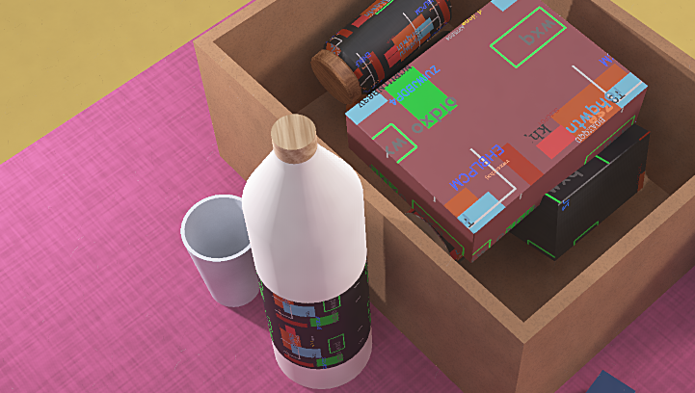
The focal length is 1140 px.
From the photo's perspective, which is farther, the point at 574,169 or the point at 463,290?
the point at 574,169

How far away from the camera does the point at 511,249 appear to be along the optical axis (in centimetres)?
105.6

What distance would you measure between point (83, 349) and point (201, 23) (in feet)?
3.981

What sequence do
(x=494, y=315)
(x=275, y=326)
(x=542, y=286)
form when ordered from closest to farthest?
(x=494, y=315), (x=275, y=326), (x=542, y=286)

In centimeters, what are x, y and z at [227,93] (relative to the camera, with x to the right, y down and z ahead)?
(-10.6, -9.1, 100.6)

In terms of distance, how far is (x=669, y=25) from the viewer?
2089 mm

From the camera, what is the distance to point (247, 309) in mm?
1037

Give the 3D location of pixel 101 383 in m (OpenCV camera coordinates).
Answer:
(-0.216, 0.165, 1.002)

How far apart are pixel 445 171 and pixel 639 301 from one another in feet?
0.722

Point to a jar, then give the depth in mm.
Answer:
(382, 37), 1050 mm

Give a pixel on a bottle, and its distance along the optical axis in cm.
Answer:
(310,256), 80.6 cm

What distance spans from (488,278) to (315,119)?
0.250 m

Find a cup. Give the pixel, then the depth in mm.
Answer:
(222, 239), 1032 mm

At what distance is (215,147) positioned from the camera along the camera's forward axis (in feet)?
3.750

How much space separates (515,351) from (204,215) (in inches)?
12.30

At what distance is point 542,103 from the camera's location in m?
0.935

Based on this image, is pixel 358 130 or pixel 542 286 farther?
pixel 542 286

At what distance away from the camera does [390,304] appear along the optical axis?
3.267 ft

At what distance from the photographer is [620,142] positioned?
981 millimetres

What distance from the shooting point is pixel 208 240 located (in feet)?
3.355
